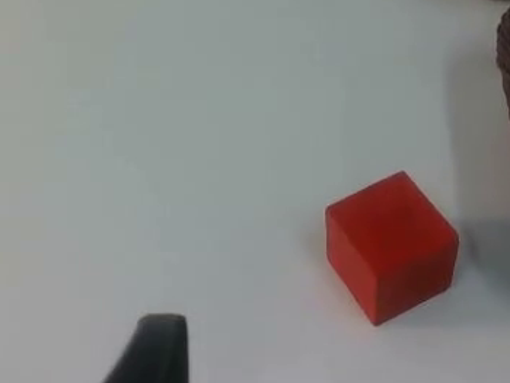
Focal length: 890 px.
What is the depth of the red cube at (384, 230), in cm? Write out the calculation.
Actual size: about 6.5 cm
Opposite edges: (364, 190), (420, 302)
Apparent size = sqrt((420 - 364)^2 + (302 - 190)^2) = 125 px
Depth = focal length * actual size / apparent size = 890 * 6.5 / 125 = 46.3 cm
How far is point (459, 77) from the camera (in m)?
0.58
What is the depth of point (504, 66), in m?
0.50
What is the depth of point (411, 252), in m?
0.44
